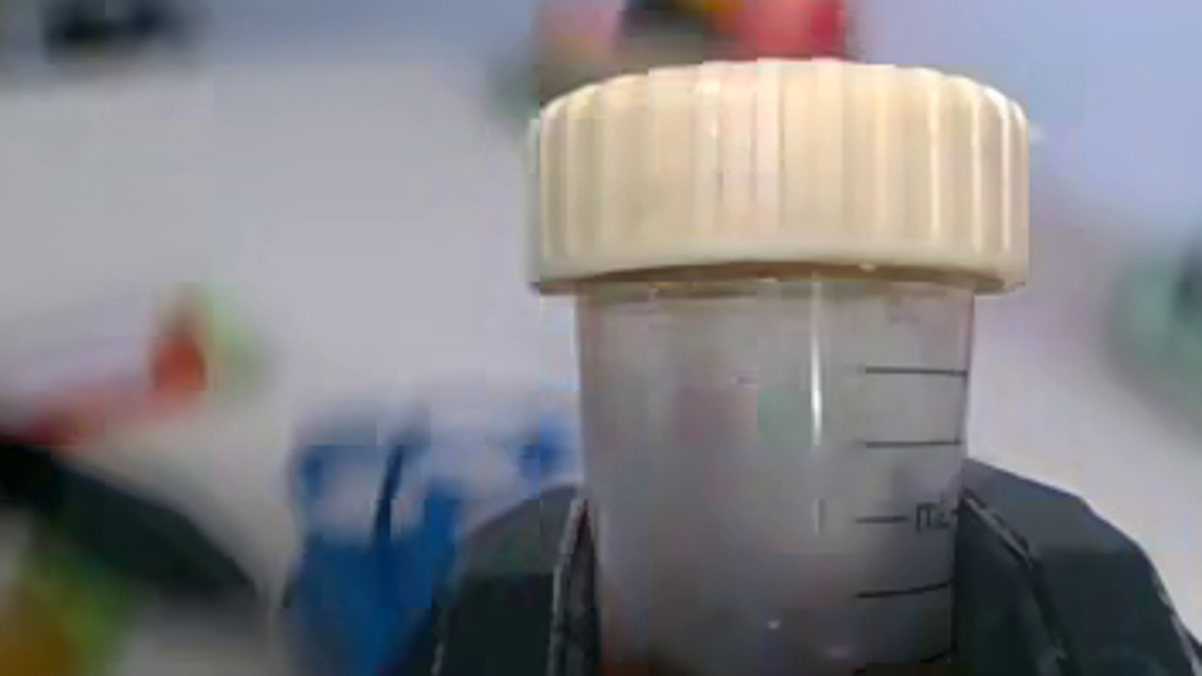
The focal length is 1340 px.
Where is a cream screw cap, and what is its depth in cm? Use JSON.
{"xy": [779, 164], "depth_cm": 7.8}
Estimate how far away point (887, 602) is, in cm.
8.3
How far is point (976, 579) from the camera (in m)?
0.084
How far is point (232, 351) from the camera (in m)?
0.483
